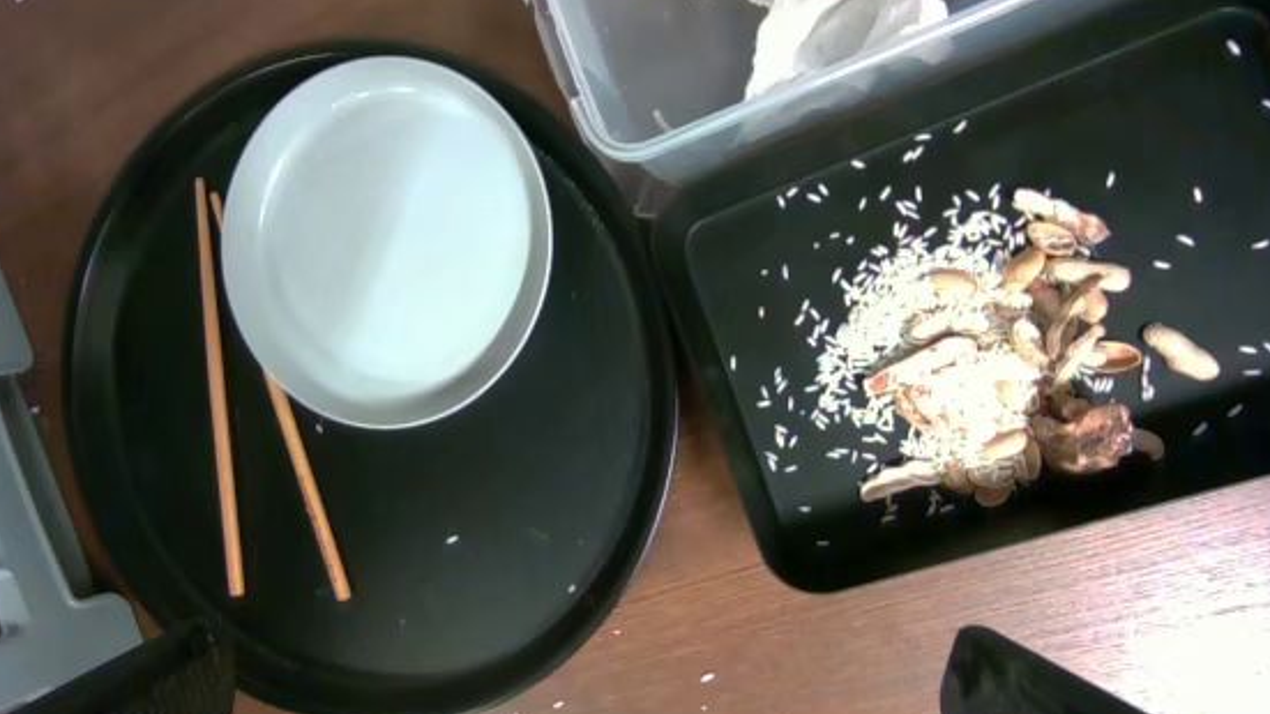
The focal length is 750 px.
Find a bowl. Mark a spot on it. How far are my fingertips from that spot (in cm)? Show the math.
Where the fingertips would meet: pixel (582, 661), depth ≈ 9.5 cm
Bowl: pixel (388, 238), depth ≈ 40.0 cm
Ahead = object depth - fingertip depth = 40.0 - 9.5 = 30.5 cm
Right of the fingertips ≈ -10.4 cm
Down from the fingertips ≈ -11.5 cm
Distance = sqrt(ahead^2 + right^2 + down^2) = sqrt(30.5^2 + (-10.4)^2 + (-11.5)^2) = 34.2 cm
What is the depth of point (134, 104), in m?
0.444
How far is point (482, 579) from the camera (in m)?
0.400
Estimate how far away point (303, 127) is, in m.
0.395
